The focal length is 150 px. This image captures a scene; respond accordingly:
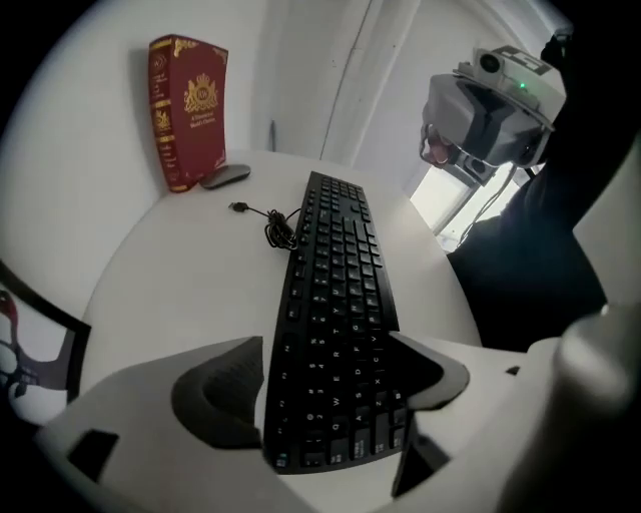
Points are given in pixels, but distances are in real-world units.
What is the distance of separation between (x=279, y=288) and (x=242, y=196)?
0.605 feet

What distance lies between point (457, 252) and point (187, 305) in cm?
45.8

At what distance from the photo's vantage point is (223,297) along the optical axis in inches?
5.43

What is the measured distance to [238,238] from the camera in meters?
0.184

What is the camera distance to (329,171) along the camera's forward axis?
0.373 m

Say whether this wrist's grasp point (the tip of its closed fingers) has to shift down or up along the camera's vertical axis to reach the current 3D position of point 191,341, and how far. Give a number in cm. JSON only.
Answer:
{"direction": "down", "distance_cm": 2.4}

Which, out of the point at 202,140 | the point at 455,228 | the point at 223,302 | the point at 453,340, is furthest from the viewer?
the point at 455,228

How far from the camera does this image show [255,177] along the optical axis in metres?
0.282

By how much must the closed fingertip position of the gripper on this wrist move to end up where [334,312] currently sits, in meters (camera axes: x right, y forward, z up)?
(0.004, 0.022, 0.005)

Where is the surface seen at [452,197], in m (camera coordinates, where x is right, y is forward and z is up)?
(1.140, 1.020, 0.527)

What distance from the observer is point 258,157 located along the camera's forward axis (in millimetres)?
349

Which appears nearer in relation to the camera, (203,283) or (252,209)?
(203,283)

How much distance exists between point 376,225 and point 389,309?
6.75 inches

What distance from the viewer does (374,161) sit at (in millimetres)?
862

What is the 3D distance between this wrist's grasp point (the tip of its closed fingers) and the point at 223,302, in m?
0.110

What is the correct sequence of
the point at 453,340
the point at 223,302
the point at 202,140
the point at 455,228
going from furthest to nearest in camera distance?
the point at 455,228 > the point at 202,140 > the point at 453,340 > the point at 223,302

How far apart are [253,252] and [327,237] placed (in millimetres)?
93

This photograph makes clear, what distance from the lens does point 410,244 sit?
261 millimetres

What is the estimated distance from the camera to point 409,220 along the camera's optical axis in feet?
1.037

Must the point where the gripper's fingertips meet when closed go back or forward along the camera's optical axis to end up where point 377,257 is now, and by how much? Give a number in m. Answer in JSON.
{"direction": "forward", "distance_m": 0.050}

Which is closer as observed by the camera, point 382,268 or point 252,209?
point 382,268

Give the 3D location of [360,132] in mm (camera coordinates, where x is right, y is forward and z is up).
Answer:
(204, 645, 658)

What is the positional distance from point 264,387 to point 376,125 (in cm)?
111.7

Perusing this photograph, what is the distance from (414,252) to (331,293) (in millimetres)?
198

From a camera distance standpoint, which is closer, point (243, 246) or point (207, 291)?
point (207, 291)

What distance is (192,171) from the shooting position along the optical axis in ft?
0.703

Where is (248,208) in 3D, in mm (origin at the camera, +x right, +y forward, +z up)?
(-114, 220, 78)
